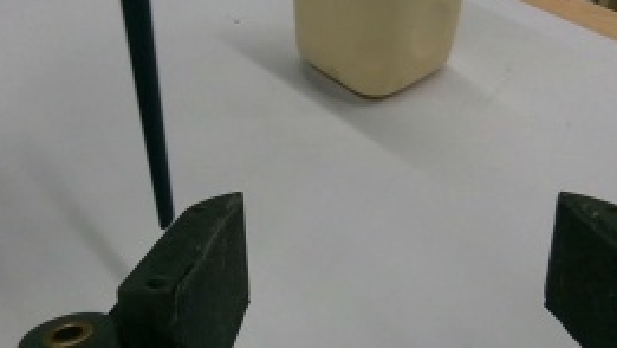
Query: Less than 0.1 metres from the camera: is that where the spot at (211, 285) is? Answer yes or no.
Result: Yes
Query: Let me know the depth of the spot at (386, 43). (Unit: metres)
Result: About 0.279 metres.
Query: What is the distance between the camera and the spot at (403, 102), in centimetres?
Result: The spot at (403, 102) sits about 31.0 centimetres away.
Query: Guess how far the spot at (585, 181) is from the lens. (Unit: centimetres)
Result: It's 25.9 centimetres away.
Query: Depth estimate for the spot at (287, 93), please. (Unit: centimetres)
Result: Its depth is about 31.7 centimetres.
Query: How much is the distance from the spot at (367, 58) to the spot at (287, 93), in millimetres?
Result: It's about 57 millimetres.
